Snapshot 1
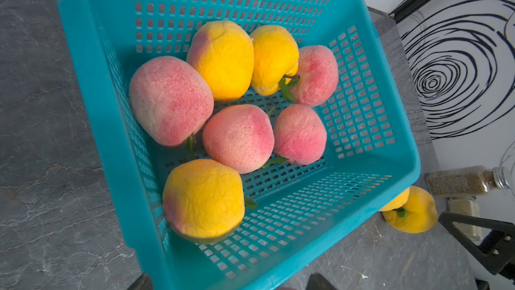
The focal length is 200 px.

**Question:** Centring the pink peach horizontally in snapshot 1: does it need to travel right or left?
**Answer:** right

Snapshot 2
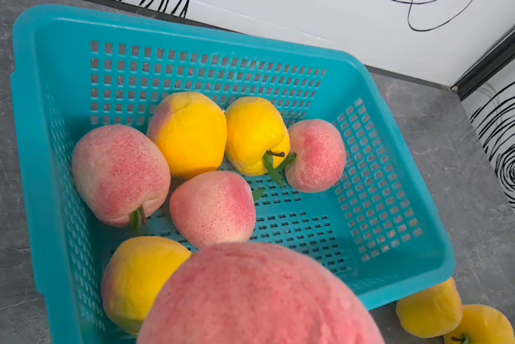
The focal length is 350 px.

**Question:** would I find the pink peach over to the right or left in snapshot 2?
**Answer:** left

